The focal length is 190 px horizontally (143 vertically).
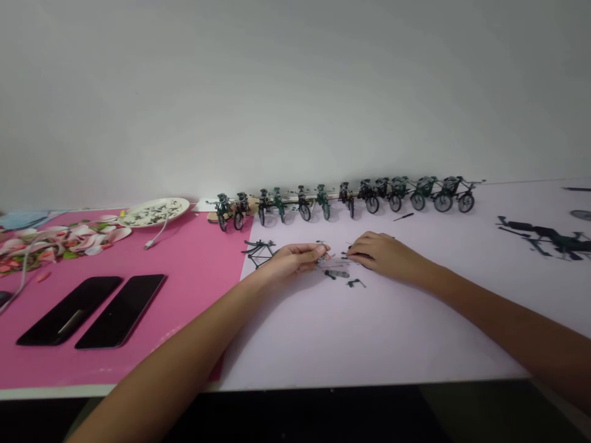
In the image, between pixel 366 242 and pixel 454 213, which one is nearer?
pixel 366 242

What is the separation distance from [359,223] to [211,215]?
1.525ft

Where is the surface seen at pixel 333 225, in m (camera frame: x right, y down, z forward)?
(0.107, 0.016, 0.547)

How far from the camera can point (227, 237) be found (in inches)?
20.98

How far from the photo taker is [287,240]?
0.503 m

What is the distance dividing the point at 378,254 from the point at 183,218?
23.45 inches

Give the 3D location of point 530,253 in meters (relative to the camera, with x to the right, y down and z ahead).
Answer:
(0.503, 0.092, 0.420)

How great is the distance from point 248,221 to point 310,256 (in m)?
0.316

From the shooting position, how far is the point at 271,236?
1.697ft

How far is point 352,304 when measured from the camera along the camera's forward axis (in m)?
0.321

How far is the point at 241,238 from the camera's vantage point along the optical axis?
0.525 m

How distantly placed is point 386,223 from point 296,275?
327mm

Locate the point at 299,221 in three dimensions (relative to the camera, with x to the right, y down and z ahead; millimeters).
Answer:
(11, 0, 571)

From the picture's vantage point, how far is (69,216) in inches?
28.21

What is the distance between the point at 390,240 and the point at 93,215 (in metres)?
1.007

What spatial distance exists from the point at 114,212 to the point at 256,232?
62.6cm

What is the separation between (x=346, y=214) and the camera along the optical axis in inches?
23.07

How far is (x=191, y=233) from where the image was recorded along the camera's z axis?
1.838 ft

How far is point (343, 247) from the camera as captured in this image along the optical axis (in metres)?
0.464
